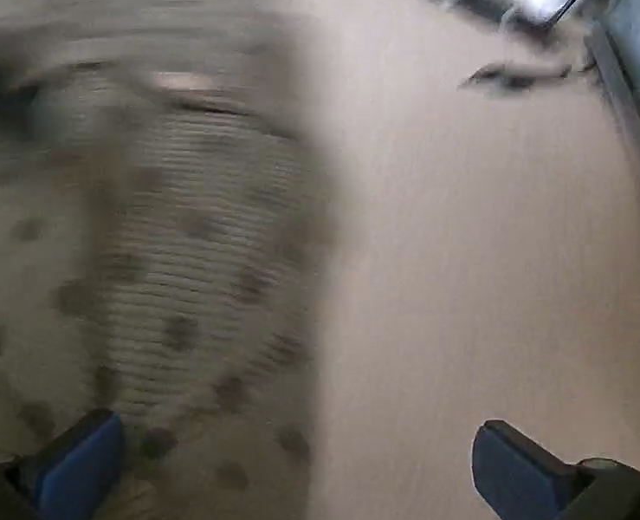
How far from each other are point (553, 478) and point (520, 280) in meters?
0.190

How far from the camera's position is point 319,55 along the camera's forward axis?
1.227 ft

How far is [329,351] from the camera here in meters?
0.238

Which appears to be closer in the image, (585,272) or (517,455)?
(517,455)

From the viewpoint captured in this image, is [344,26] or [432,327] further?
[344,26]

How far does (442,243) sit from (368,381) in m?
0.081

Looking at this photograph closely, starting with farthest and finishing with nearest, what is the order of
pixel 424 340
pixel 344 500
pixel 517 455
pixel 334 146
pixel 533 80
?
pixel 533 80 > pixel 334 146 > pixel 424 340 > pixel 344 500 > pixel 517 455

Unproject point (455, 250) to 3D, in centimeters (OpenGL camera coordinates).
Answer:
(6.0, 0.5, -28.2)

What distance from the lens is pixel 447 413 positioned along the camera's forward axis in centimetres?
22.9

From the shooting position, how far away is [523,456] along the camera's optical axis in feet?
0.351

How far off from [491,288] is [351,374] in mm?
79

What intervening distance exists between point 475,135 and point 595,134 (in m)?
0.088

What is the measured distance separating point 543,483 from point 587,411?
158 mm

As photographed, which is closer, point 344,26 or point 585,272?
point 585,272

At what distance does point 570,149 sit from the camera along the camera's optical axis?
35.1cm

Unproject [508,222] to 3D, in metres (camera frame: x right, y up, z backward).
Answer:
(0.090, 0.018, -0.300)

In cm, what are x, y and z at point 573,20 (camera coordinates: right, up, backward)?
(18.2, 17.2, -41.4)

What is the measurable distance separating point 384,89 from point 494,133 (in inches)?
2.65

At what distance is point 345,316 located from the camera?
0.249 meters

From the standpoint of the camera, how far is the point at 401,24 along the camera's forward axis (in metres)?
0.418

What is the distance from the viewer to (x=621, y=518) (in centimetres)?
7.2

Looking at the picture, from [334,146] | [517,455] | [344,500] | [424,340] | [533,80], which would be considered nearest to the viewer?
[517,455]

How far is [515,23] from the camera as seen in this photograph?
40.9 centimetres
